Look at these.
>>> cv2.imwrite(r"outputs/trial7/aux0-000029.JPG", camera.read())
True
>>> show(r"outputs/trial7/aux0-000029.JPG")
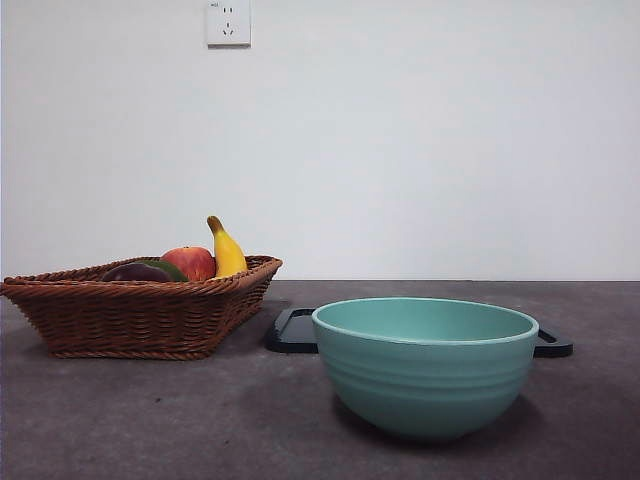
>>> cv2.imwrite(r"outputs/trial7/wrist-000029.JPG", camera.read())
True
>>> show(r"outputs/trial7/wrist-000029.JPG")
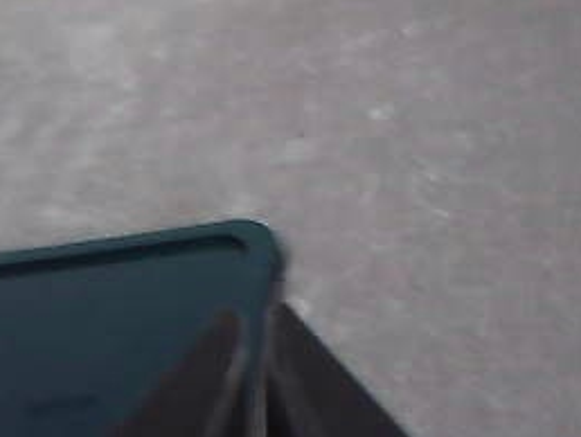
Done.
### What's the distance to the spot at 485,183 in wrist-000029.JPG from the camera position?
Close to 17 in.

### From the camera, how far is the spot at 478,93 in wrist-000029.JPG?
19 in.

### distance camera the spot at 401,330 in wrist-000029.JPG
The camera is 15 in from the spot at 401,330 in wrist-000029.JPG.

